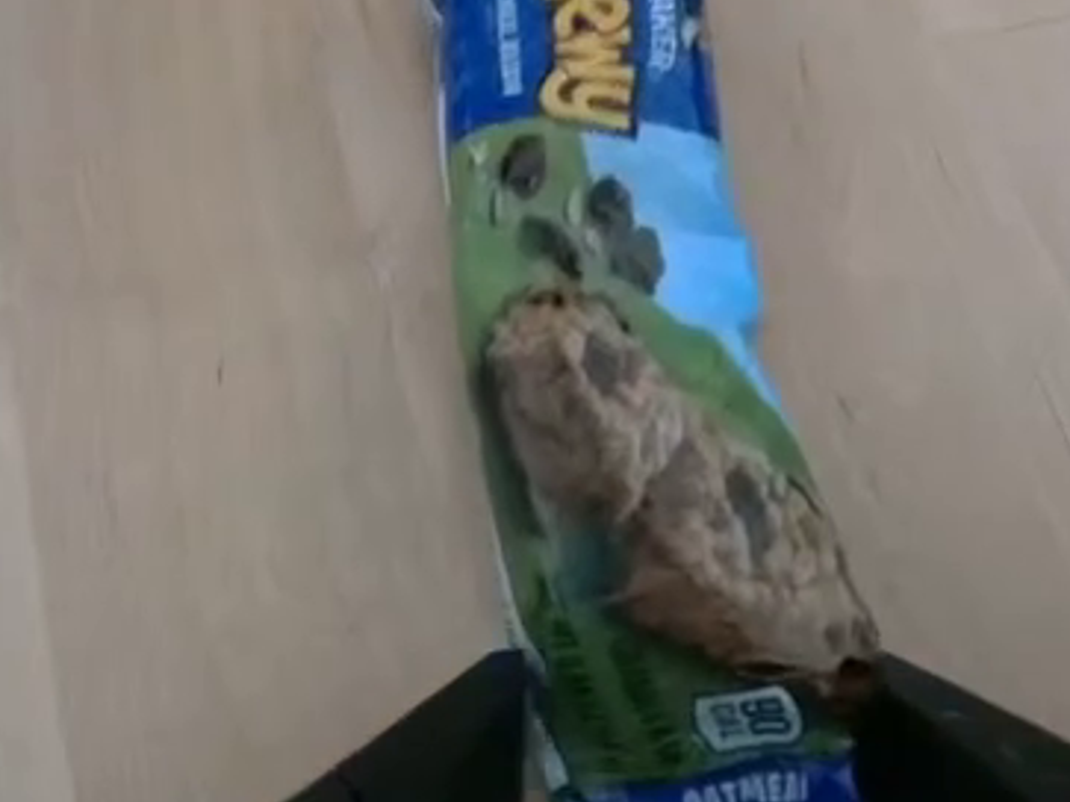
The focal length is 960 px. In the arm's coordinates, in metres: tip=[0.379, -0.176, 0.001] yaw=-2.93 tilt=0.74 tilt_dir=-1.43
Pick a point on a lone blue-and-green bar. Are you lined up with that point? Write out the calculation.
Lone blue-and-green bar: pixel (641, 431)
Going straight down, the gripper lands at: (689, 686)
Error right in the picture ≈ -0.008 m
Error up in the picture ≈ 0.022 m
Picture right, in the arm's axes = (cos(yaw), sin(yaw)) = (cos(-2.93), sin(-2.93)) = (-0.978, -0.210)
Picture up, in the arm's axes = (-sin(yaw), cos(yaw)) = (0.210, -0.978)
Move = error right · picture right + error up · picture up = -0.008 · (-0.978, -0.210) + 0.022 · (0.210, -0.978) = (0.012, -0.020) m
Goal = tip + move = (0.379, -0.176) + (0.012, -0.020) = (0.391, -0.196) m
Distance to move = √(0.012² + (-0.020)²) = 0.023 m
Lined up (within 0.02 m)? 0.023 ≥ 0.02, so no
